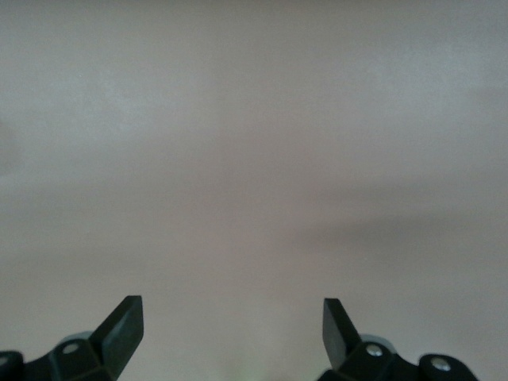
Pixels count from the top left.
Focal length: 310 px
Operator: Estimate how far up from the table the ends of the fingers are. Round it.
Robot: 17 inches
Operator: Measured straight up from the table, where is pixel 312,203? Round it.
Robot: 0 inches
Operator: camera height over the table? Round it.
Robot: 23 inches
